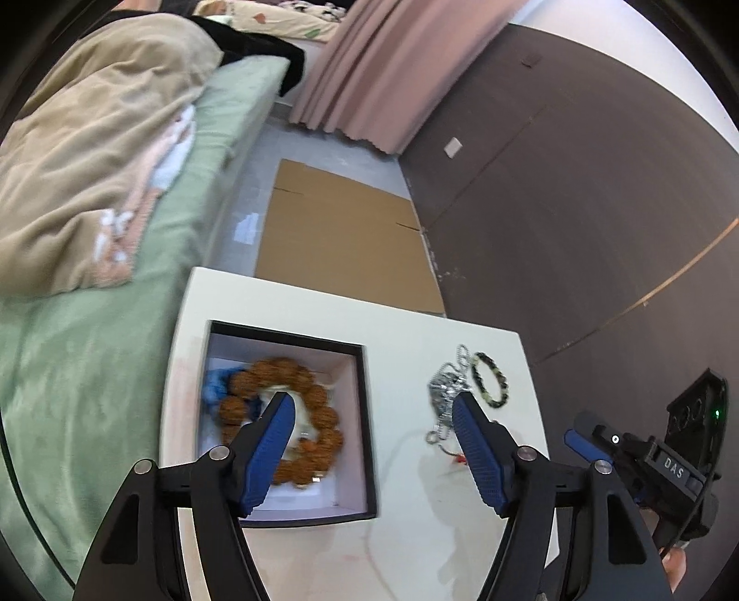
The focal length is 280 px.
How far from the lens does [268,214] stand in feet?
2.868

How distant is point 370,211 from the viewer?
1149 millimetres

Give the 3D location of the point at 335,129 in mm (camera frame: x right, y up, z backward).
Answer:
(-213, 1116, -1376)

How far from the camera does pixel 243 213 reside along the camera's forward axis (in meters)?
0.827

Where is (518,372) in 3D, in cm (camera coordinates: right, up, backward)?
(20.9, -7.3, -36.3)

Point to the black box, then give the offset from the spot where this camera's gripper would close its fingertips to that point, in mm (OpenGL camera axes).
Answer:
(364, 416), offset (-4, -26, -43)

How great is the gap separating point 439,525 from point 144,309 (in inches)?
12.61

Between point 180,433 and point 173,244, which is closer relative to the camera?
point 180,433

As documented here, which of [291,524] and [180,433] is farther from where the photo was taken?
[180,433]

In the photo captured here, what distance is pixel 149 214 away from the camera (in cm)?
21.0

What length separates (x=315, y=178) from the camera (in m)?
1.091

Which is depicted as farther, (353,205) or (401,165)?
(401,165)

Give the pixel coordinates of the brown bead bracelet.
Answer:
(324, 418)

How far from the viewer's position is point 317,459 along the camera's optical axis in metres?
0.171

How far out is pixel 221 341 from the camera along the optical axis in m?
0.158

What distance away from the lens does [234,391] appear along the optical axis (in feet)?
0.519

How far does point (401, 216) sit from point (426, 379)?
1.105 m

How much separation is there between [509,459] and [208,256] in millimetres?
500

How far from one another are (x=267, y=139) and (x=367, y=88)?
22.26 inches
